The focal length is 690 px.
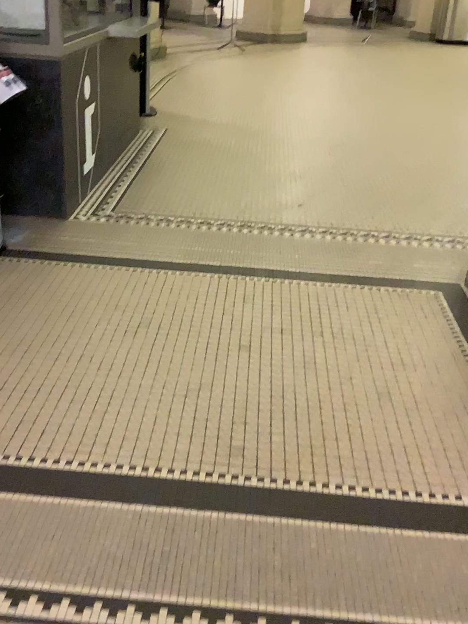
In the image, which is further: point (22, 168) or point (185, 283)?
point (22, 168)

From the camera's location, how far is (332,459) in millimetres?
2290

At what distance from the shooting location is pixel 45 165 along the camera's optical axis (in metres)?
3.99

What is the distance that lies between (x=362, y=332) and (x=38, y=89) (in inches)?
89.3

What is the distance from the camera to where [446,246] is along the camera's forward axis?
4.05 metres

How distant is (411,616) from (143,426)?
103 cm

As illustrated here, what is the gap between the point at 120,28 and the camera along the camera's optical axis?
4743 mm

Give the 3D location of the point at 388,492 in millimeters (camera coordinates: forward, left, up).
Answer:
(2154, -466, -544)

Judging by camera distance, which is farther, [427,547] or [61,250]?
[61,250]

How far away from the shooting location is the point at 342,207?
4.55 meters

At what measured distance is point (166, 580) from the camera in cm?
182

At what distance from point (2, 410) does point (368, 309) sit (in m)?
1.72

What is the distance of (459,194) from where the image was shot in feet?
15.9

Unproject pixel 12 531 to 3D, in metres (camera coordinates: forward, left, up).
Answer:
(1.92, 0.60, -0.60)

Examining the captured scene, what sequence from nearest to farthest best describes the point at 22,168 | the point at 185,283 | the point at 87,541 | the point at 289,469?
1. the point at 87,541
2. the point at 289,469
3. the point at 185,283
4. the point at 22,168

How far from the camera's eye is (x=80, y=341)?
112 inches

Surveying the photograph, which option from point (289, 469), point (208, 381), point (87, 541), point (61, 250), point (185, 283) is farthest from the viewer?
point (61, 250)

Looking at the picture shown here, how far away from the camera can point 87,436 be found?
231cm

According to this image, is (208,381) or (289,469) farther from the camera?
(208,381)

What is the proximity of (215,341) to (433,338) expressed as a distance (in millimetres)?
967

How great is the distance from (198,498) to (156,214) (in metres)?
2.50

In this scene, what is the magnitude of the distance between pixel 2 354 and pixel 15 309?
380mm

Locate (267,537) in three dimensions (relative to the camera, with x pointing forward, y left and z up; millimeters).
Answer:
(1976, -92, -626)
